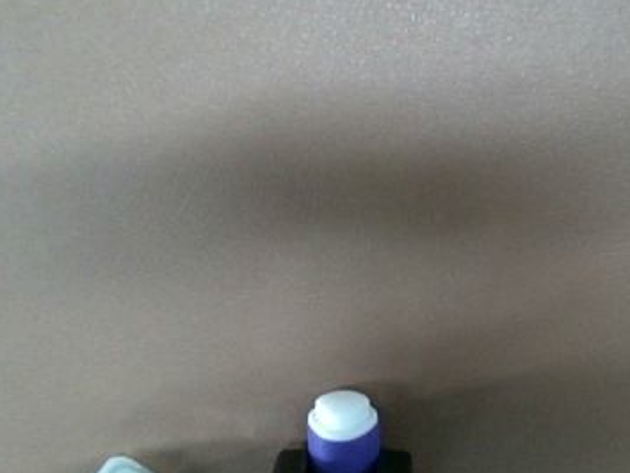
From the camera's viewpoint, is point (483, 25) closer in than point (280, 342)? Write 1 for yes and 0 for no.
=> 1
How far from the camera would you say point (600, 139) is?
=> Maybe 13.5 cm.
Camera distance of point (620, 116)?
=> It's about 13.3 cm away.
Depth estimate for point (141, 457), please.
=> Close to 16.6 cm.
Quick one: depth of point (148, 226)?
=> Around 15.2 cm.
Quick one: depth of point (299, 422)?
=> Looks like 15.8 cm.
How distant is point (141, 457) from point (148, 226)?
=> 5.6 cm
